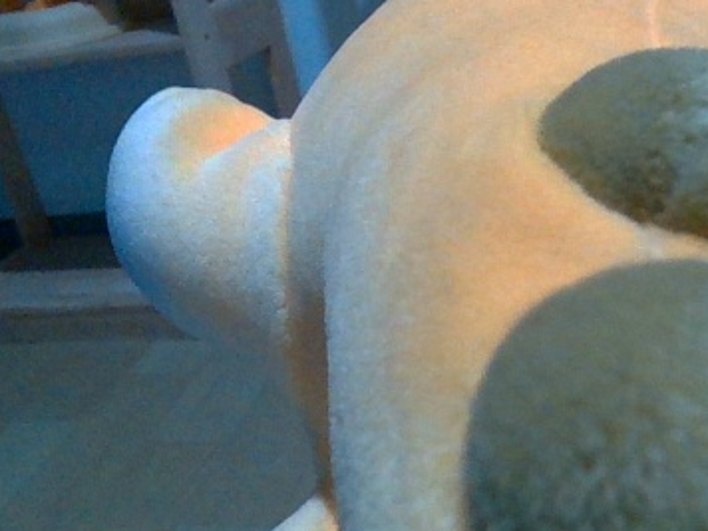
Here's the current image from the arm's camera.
Measured from the camera, pixel <482, 269> is 2.8 inches away.
The photo places pixel <555, 351> at a depth of 2.8 inches.
In camera coordinates, pixel <631, 430> has a depth of 2.5 inches.
From the viewpoint of this photo, pixel <410, 528> is 3.1 inches away.
Pixel <571, 166> has a depth from the camera of 2.7 inches.
The real-world distance between pixel <394, 510> and pixel <571, 166> is approximately 1.5 inches.
The distance separating pixel <482, 269> and pixel <593, 219> is roughly 0.4 inches.
